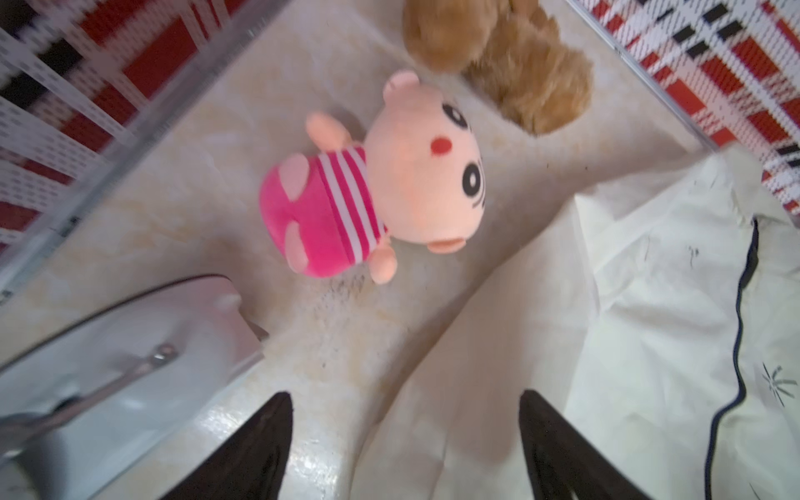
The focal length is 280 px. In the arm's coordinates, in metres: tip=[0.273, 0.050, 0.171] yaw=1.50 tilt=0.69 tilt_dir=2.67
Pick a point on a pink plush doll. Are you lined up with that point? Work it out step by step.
Pink plush doll: pixel (368, 190)
Going straight down, the gripper lands at: (348, 338)
Error right in the image ≈ 0.003 m
Error up in the image ≈ 0.103 m
Image right, in the arm's axes = (cos(yaw), sin(yaw)) = (cos(1.50), sin(1.50)) = (0.071, 0.997)
Image up, in the arm's axes = (-sin(yaw), cos(yaw)) = (-0.997, 0.071)
Move = error right × image right + error up × image up = 0.003 × (0.071, 0.997) + 0.103 × (-0.997, 0.071) = (-0.102, 0.010) m
New position = tip + move = (0.273, 0.050) + (-0.102, 0.010) = (0.171, 0.060) m
Distance to move = √((-0.102)² + 0.010²) = 0.102 m
Lined up (within 0.02 m)? 0.102 ≥ 0.02, so no
